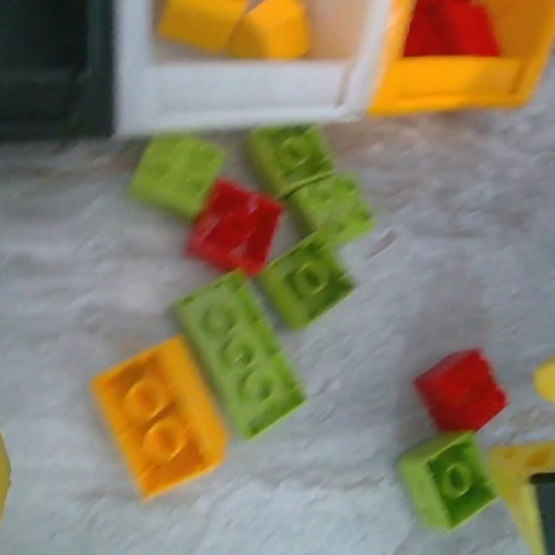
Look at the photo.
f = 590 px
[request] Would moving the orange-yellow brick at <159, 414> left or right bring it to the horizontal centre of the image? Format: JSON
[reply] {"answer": "right"}
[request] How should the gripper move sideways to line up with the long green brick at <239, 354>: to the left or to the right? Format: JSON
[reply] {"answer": "left"}
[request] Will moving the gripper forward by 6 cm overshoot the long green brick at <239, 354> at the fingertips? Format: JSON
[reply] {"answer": false}
